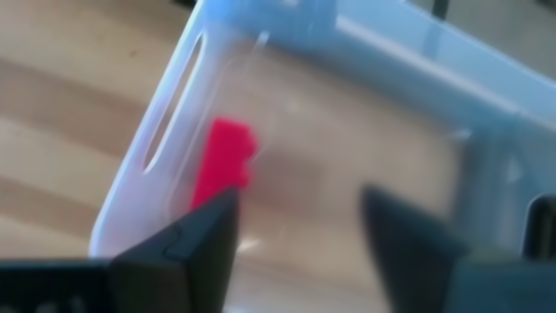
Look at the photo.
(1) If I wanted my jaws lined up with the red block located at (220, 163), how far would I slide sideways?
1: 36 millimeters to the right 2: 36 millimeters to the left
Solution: 2: 36 millimeters to the left
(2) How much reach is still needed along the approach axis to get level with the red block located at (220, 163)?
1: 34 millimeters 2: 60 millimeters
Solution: 1: 34 millimeters
